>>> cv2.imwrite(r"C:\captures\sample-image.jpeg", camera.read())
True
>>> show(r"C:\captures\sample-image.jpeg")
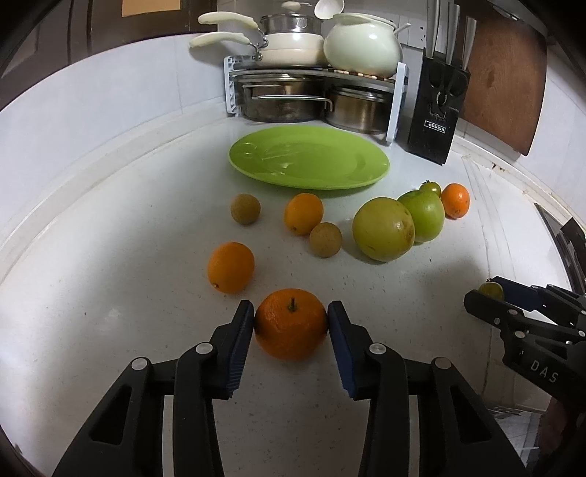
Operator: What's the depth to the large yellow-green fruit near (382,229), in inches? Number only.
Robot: 5.7
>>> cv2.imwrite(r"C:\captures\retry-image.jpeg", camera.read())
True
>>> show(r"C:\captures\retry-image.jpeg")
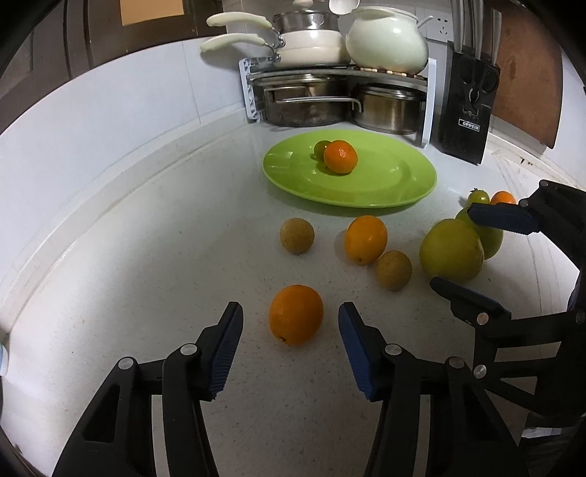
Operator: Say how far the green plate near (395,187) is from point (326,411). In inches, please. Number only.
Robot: 8.8
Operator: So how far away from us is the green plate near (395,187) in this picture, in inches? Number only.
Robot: 8.9
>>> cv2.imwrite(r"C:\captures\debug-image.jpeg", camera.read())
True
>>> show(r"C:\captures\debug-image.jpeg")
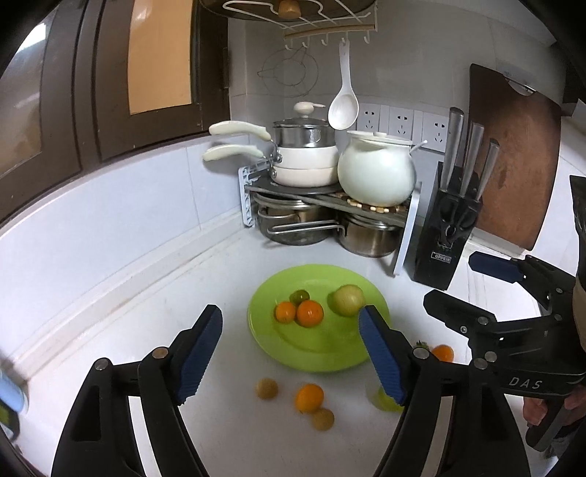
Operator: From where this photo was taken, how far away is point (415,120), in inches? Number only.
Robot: 16.2
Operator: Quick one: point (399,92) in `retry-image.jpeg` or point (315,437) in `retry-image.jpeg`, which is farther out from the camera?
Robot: point (399,92) in `retry-image.jpeg`
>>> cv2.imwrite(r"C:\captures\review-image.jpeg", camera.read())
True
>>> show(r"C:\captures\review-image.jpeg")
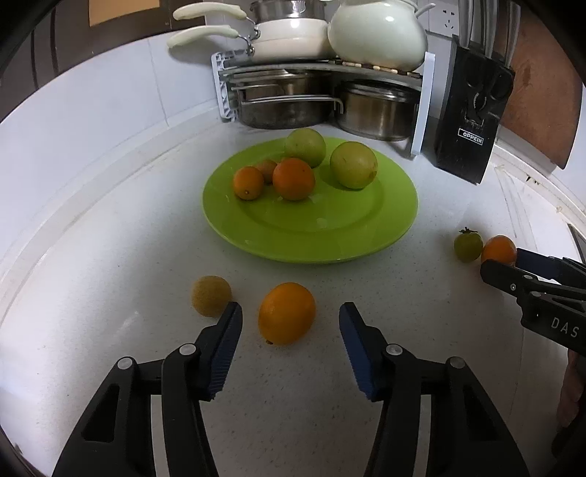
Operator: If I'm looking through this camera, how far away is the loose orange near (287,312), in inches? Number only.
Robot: 4.7
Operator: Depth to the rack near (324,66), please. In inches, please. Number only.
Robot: 9.8
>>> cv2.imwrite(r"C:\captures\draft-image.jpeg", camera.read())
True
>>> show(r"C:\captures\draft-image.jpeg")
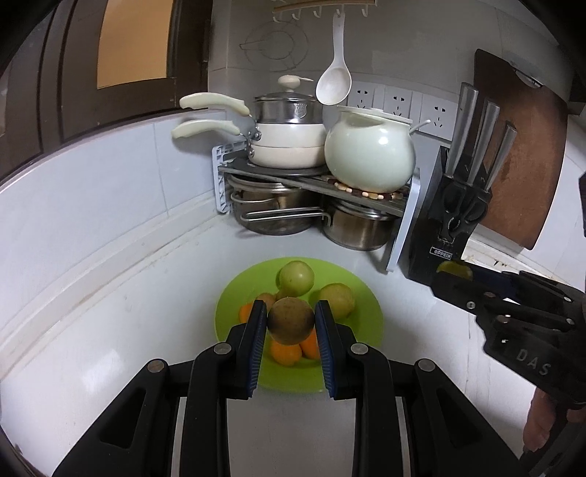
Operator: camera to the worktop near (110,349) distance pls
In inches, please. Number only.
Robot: 8.5
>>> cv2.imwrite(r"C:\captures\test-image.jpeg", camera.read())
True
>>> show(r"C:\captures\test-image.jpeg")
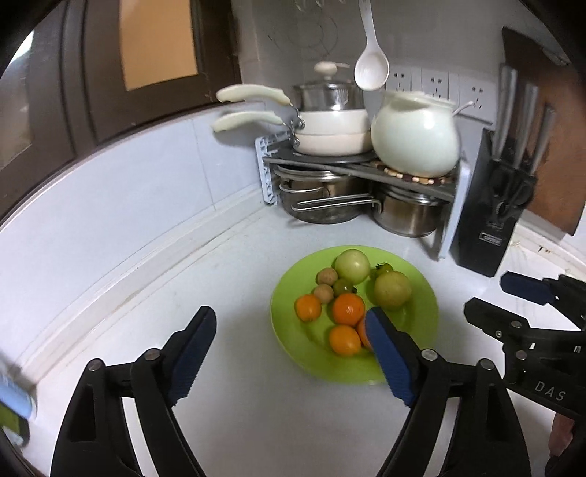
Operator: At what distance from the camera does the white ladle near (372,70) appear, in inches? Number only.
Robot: 11.6
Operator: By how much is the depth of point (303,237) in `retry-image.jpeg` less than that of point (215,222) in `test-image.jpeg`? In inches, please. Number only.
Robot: 10.8
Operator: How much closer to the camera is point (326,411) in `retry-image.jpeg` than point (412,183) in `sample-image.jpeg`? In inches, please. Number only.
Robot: 6.8
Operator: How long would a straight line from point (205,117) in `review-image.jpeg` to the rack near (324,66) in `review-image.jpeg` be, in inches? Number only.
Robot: 10.9
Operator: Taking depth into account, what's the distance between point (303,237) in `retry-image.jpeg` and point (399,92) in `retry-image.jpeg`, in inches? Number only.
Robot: 14.4
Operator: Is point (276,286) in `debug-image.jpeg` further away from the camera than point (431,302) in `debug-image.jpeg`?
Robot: Yes.
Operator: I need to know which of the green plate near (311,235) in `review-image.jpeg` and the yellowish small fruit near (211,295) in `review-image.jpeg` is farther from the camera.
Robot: green plate
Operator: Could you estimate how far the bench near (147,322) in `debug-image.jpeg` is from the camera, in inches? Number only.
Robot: 12.9
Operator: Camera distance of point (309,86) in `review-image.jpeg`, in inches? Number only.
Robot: 12.4
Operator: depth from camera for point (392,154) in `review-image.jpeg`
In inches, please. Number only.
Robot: 11.8
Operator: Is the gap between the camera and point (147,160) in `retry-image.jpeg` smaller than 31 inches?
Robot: Yes.
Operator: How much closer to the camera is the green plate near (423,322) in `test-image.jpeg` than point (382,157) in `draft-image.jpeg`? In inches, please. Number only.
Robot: 1.8
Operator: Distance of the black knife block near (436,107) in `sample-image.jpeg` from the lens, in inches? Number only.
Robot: 10.9
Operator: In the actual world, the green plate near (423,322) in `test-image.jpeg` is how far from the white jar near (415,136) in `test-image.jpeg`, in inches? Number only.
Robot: 9.7
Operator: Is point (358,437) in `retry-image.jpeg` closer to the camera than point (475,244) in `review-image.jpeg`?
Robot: Yes.
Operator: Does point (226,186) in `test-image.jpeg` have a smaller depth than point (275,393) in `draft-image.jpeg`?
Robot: No.
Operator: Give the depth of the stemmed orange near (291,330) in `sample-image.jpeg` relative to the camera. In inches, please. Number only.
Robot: 3.9
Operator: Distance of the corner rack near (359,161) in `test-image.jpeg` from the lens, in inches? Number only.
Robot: 13.9
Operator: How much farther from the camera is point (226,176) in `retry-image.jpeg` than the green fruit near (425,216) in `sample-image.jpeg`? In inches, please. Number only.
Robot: 5.3
